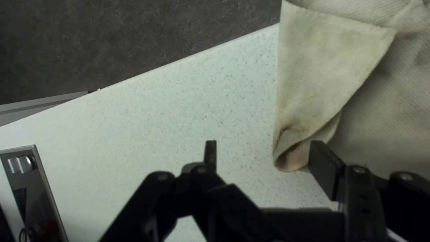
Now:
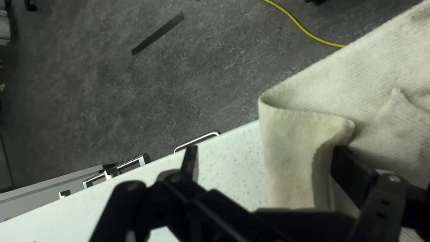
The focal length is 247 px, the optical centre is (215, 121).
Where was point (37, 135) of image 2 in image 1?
[14, 55]
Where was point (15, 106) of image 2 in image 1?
out of view
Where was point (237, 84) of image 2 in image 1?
[234, 20]
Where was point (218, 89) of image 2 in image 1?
[213, 23]
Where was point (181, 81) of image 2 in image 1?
[175, 10]
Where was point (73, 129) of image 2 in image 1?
[54, 52]
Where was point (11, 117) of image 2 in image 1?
out of view
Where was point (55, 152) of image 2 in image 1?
[35, 75]
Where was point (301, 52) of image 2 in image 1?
out of view
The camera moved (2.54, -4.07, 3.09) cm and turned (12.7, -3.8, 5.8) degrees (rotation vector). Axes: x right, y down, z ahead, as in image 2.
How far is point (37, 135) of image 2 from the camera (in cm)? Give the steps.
Same point in image 1: (14, 55)
Lens distortion: small
With the camera's turn undone = (14, 55) rotated by (-12.7, 3.8, -5.8) degrees = (42, 131)
Disparity in x = 42 - 37 = 5 px, too small to triangulate
Estimated depth: about 266.8 cm
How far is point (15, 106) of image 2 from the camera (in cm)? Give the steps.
Same point in image 1: out of view, so can't triangulate
Estimated depth: about 294.3 cm
